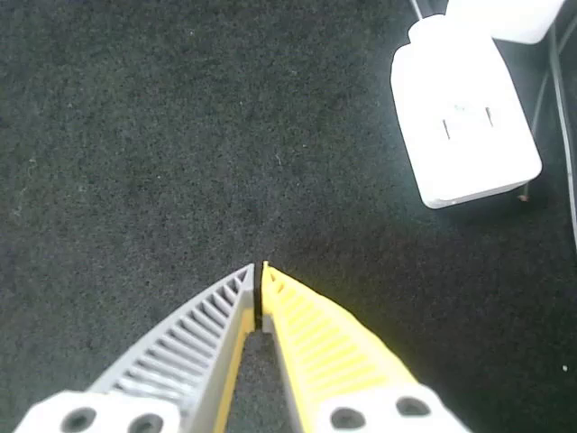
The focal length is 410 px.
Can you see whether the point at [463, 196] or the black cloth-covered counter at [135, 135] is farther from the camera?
the black cloth-covered counter at [135, 135]
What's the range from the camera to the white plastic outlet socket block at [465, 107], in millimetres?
122 mm
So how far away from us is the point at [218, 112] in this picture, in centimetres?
14.9 cm
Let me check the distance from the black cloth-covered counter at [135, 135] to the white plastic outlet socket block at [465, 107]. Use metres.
0.114 m
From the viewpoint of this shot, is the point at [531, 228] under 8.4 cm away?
no
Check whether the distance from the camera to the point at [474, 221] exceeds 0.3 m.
no
